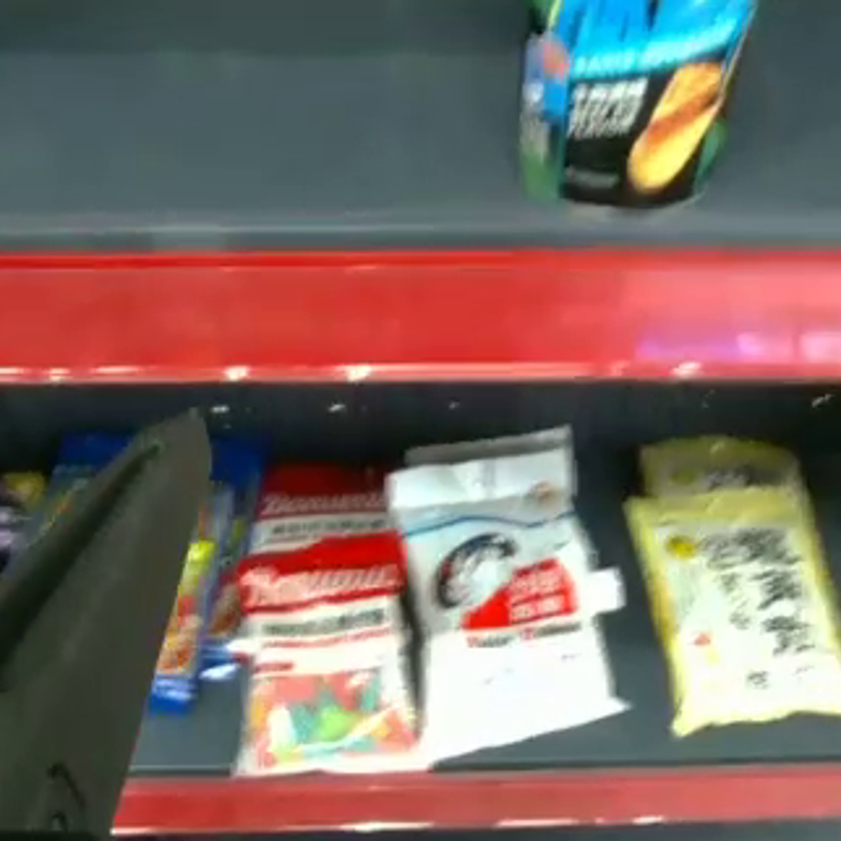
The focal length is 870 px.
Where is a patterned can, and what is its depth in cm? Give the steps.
Position in the image: (641, 95)
Endpoints: (521, 104), (727, 104)
Size in the image = 727 - 521 = 206 px
True size ≈ 6.0 cm
Distance from the camera = focal length × true size / size in the image = 870 × 6.0 / 206 = 25.3 cm
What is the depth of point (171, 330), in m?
0.265
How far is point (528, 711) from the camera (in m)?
0.595
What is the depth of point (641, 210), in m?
0.266
